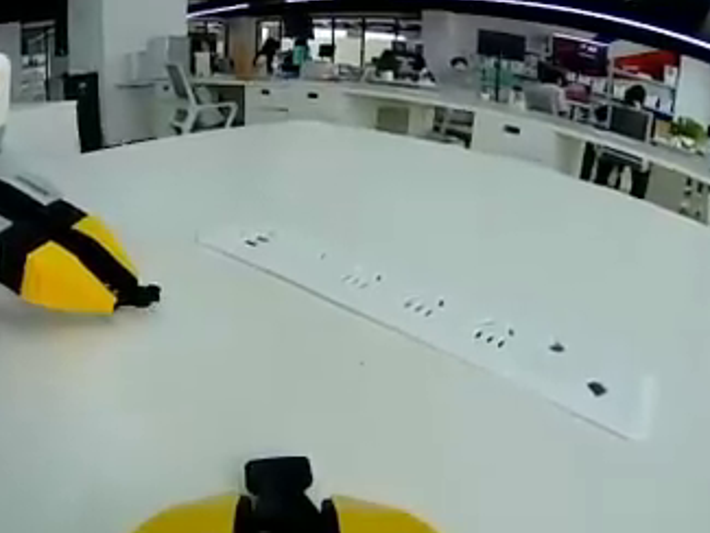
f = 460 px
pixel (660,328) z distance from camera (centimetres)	24.5
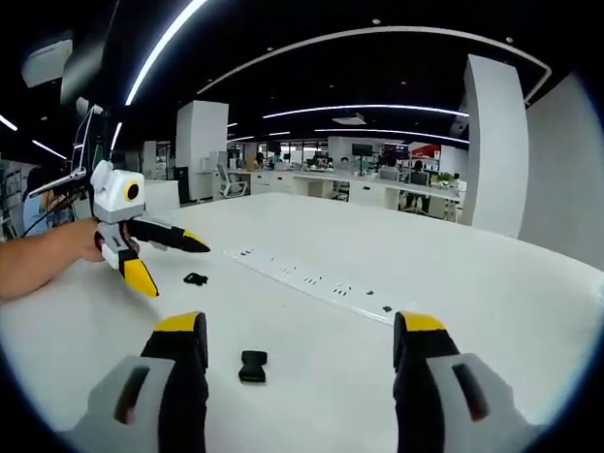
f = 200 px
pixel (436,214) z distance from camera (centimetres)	346.0
